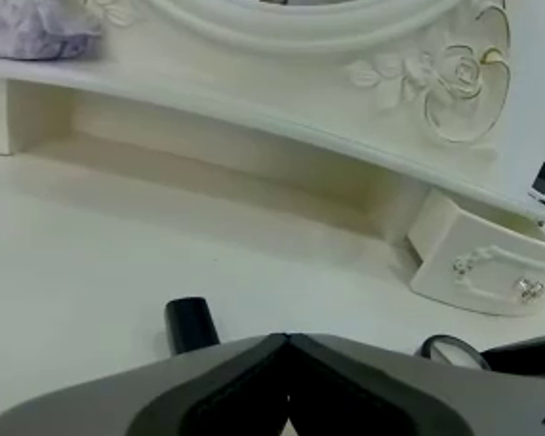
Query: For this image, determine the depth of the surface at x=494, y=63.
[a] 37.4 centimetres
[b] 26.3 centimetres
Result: b
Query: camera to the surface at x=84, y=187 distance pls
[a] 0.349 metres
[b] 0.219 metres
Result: b
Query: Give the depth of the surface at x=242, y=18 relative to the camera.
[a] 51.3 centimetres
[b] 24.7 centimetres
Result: b
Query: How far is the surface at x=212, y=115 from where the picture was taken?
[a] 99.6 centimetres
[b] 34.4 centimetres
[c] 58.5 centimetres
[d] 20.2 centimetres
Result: d
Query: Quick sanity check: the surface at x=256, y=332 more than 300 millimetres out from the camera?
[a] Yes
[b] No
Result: b
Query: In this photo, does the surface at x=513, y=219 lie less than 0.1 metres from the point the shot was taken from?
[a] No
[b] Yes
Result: a
